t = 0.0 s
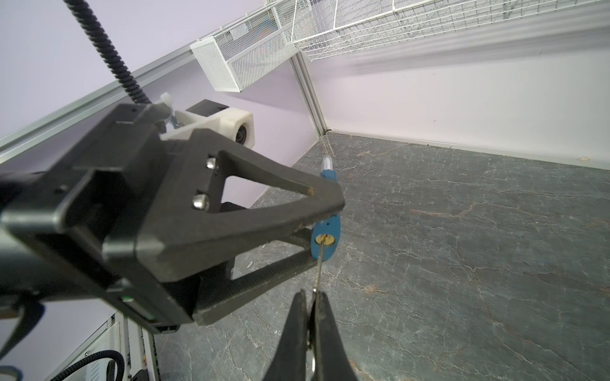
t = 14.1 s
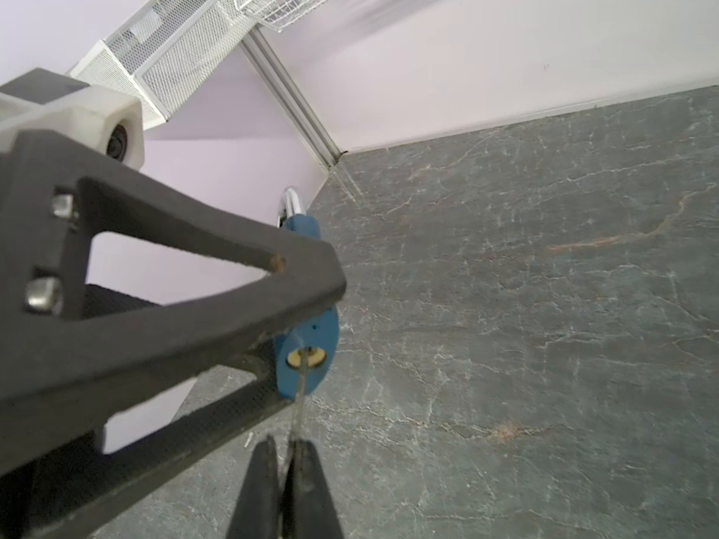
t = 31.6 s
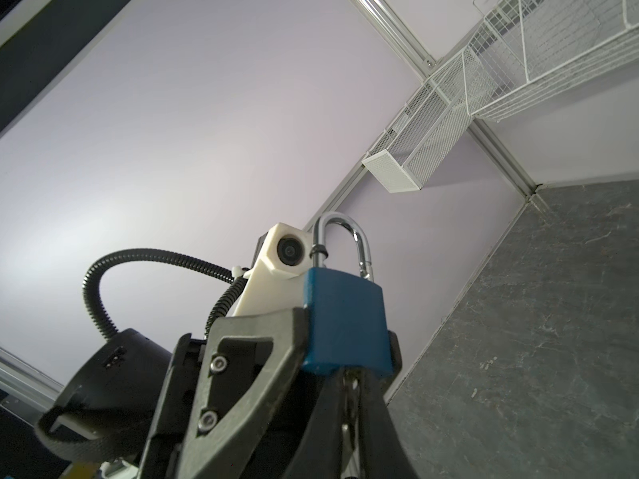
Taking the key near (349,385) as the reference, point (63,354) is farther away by 20 inches.
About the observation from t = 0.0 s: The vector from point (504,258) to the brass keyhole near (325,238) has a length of 14 inches.
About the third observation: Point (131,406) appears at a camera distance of 7 inches.
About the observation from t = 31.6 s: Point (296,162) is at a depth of 25 inches.
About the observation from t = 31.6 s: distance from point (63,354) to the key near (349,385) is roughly 29 inches
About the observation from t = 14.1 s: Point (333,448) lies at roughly 16 inches from the camera.
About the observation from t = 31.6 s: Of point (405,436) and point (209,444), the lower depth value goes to point (209,444).
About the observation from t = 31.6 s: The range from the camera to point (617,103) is 16 inches.
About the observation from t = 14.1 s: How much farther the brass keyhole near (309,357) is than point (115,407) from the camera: 2 inches.
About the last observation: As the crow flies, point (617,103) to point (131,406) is 29 inches.
